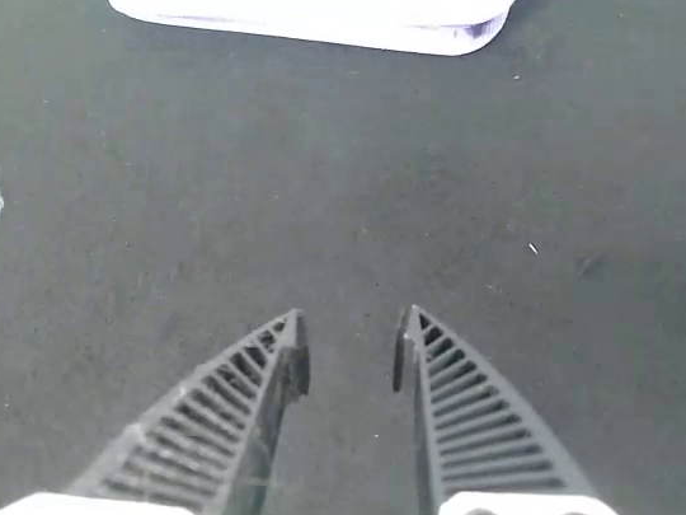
<question>What's the distance to the surface at column 489, row 281 from the camera position?
A. 222mm
B. 109mm
C. 452mm
D. 922mm</question>
<answer>A</answer>
<question>The surface at column 234, row 216 is how far from the camera?
A. 123mm
B. 259mm</question>
<answer>B</answer>
<question>Which is nearer to us in this shot, the surface at column 493, row 327 or the surface at column 286, row 59?
A. the surface at column 493, row 327
B. the surface at column 286, row 59</question>
<answer>A</answer>
<question>Along the viewing direction, how far away is the surface at column 385, row 380?
A. 435mm
B. 223mm</question>
<answer>B</answer>
<question>Is it the case that the surface at column 615, row 48 is closer to the camera than the surface at column 23, row 141?
A. No
B. Yes</question>
<answer>B</answer>
<question>If you measured straight from the surface at column 23, row 141 to the surface at column 385, row 380 with a ruler, what would you get?
A. 50mm
B. 229mm
C. 107mm</question>
<answer>B</answer>
<question>How far are the surface at column 615, row 48 and the surface at column 489, row 281 from each other?
A. 213mm
B. 424mm
C. 845mm
D. 107mm</question>
<answer>D</answer>
<question>Quick check: how far is the surface at column 493, row 327 from the surface at column 234, row 216?
A. 352mm
B. 72mm
C. 207mm
D. 122mm</question>
<answer>D</answer>
